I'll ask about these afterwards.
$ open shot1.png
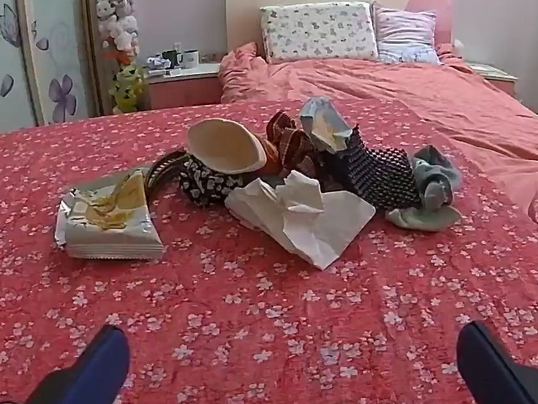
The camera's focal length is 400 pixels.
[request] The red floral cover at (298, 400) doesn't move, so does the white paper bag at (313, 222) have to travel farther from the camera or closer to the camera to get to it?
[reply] closer
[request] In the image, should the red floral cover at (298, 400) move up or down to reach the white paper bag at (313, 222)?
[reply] up
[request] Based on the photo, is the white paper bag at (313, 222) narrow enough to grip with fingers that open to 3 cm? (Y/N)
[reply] N
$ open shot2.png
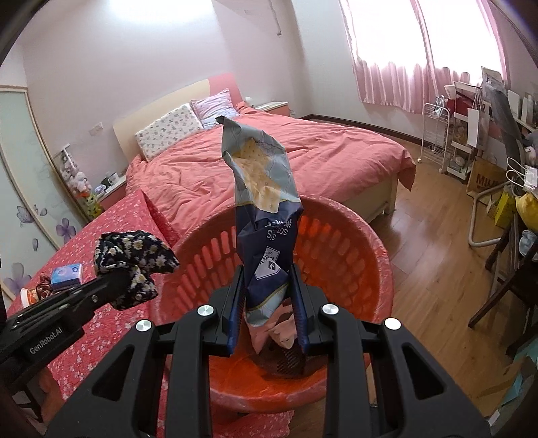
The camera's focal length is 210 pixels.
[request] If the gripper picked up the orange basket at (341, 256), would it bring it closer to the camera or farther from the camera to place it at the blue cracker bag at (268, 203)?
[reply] closer
